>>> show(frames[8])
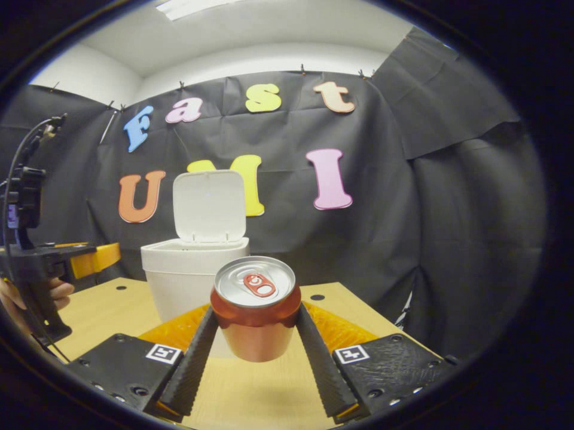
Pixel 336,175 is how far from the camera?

77.9 centimeters.

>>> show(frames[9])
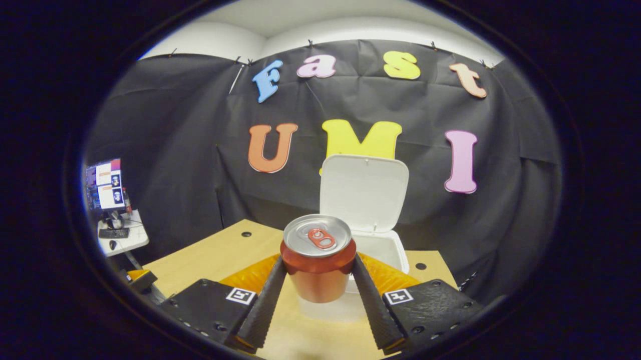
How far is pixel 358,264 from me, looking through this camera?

11.0 centimeters.

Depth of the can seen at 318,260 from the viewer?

9.8 centimeters.

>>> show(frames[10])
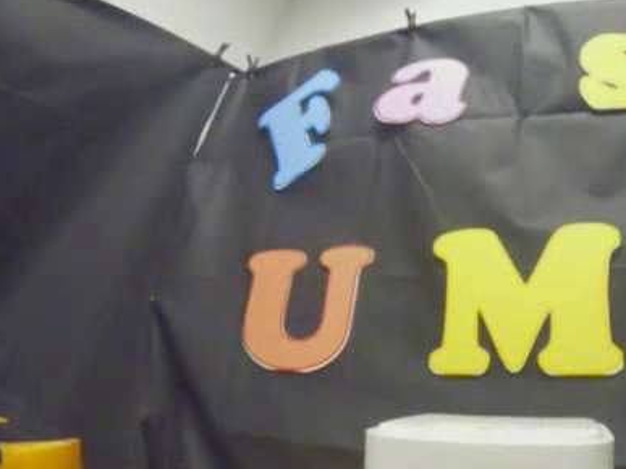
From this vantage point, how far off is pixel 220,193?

137.3 centimeters.

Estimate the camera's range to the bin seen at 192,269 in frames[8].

26.4 centimeters.

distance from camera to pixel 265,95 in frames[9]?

77.2 centimeters.

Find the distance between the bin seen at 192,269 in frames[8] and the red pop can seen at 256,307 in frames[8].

22.0 centimeters.

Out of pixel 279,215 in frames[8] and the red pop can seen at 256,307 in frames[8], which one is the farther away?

Pixel 279,215 in frames[8].

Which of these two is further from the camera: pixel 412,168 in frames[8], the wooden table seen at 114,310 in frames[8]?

Pixel 412,168 in frames[8].

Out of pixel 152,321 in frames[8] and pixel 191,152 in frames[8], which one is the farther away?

Pixel 191,152 in frames[8].

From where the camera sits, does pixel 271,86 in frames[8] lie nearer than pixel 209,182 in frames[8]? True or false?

False.

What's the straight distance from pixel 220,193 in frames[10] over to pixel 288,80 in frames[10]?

42.1 centimeters.

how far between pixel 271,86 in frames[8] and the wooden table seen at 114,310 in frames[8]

141.0 centimeters.

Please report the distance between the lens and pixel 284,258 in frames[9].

10.7 centimeters.

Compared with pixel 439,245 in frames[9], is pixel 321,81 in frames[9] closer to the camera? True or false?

False.

